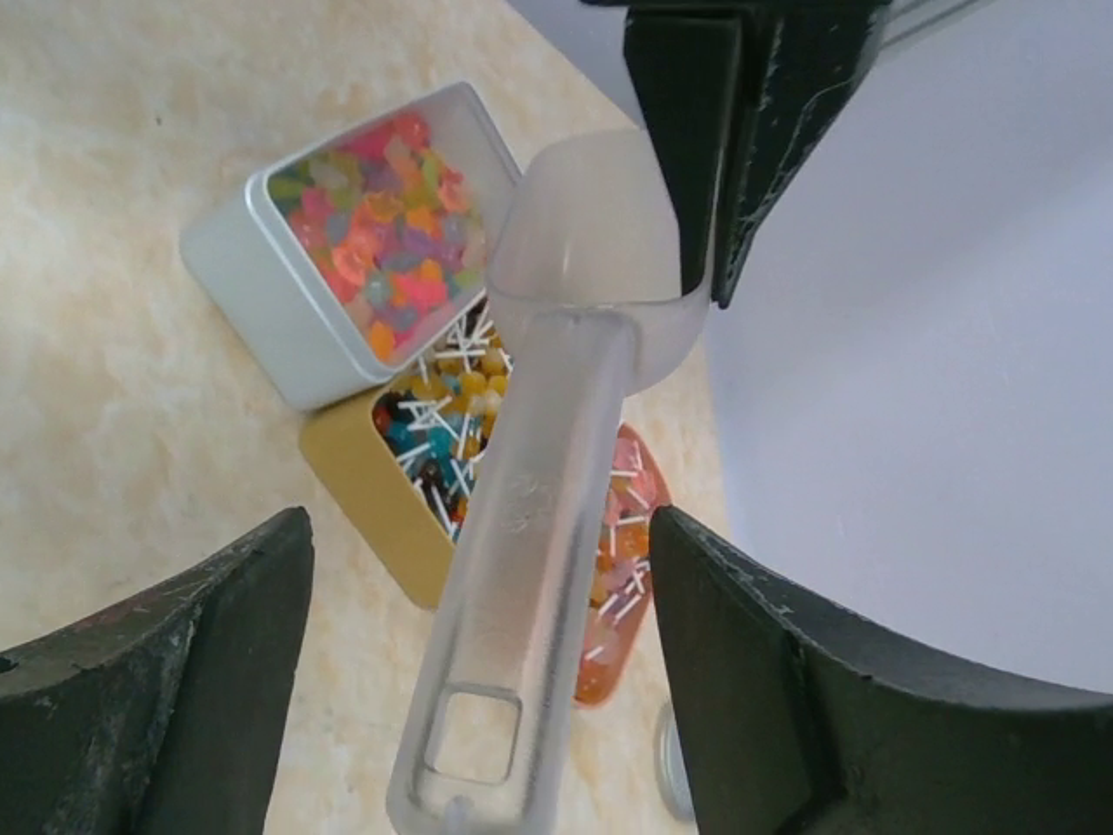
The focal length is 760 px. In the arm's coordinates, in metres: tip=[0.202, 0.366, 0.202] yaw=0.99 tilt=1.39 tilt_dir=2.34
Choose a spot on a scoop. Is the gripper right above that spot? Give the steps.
Scoop: at (600, 322)
Spot straight below the gripper: (481, 526)
Offset right in the picture ≈ 0.023 m
Offset up in the picture ≈ 0.051 m
Picture right, in the arm's axes = (cos(yaw), sin(yaw)) = (cos(0.99), sin(0.99)) = (0.549, 0.836)
Picture up, in the arm's axes = (-sin(yaw), cos(yaw)) = (-0.836, 0.549)
Move = offset right × picture right + offset up × picture up = 0.023 × (0.549, 0.836) + 0.051 × (-0.836, 0.549) = (-0.030, 0.047) m
Goal = tip + move = (0.202, 0.366) + (-0.030, 0.047) = (0.172, 0.413) m
Length of the move = √((-0.030)² + 0.047²) = 0.056 m
Lined up (within 0.02 m)? 0.056 ≥ 0.02, so no
